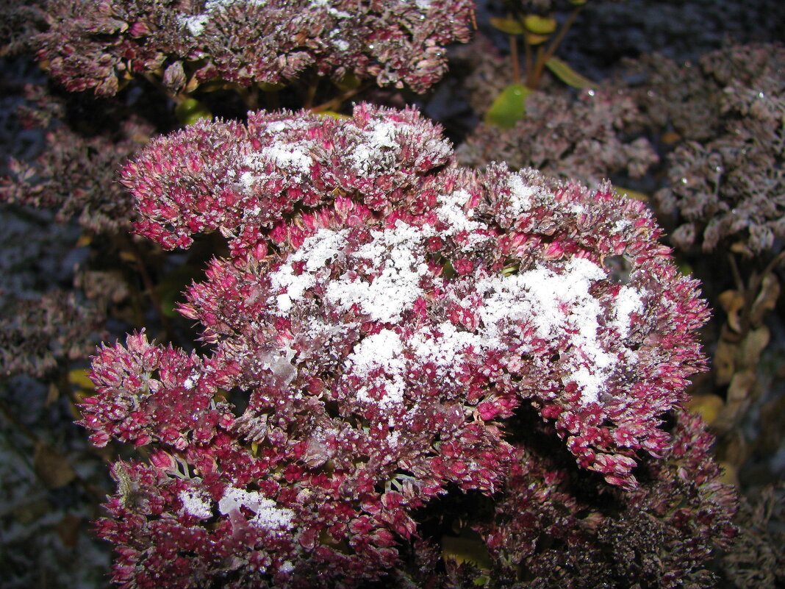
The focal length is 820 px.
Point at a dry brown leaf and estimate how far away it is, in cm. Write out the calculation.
Position in the image: (764, 299)
Edge pixels: (753, 324), (775, 276)
Apparent size = sqrt((775 - 753)^2 + (324 - 276)^2) = 53 px
Physical size: about 1.9 cm
Distance from the camera = focal length * physical size / apparent size = 820 * 1.9 / 53 = 29.4 cm
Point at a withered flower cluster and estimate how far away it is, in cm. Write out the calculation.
Position in the image: (567, 137)
Edge pixels: (461, 145), (647, 140)
Apparent size = sqrt((647 - 461)^2 + (145 - 140)^2) = 186 px
Physical size: about 6.3 cm
Distance from the camera = focal length * physical size / apparent size = 820 * 6.3 / 186 = 27.8 cm
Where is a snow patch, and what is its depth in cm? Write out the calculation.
Position in the image: (257, 507)
Edge pixels: (223, 496), (291, 521)
Apparent size = sqrt((291 - 223)^2 + (521 - 496)^2) = 72 px
Physical size: about 1.6 cm
Distance from the camera = focal length * physical size / apparent size = 820 * 1.6 / 72 = 18.2 cm
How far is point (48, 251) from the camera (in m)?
0.319
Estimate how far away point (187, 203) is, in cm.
19.4
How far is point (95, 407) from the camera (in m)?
0.182
